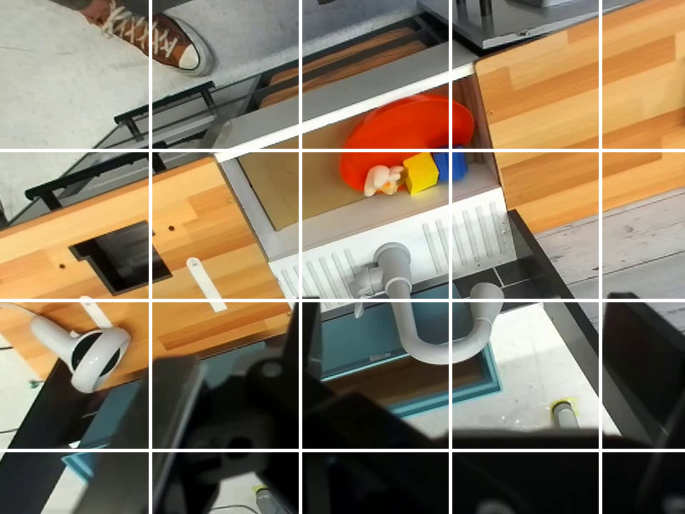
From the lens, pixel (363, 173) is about 73.5 centimetres away.
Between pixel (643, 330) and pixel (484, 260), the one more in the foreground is pixel (643, 330).
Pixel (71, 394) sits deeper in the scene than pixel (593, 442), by 68.1 centimetres.
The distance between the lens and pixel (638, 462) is 8.5 centimetres.
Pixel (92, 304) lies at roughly 77.0 centimetres from the camera.
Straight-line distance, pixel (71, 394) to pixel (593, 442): 82.1 centimetres.
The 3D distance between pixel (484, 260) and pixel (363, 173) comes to 21.1 centimetres.
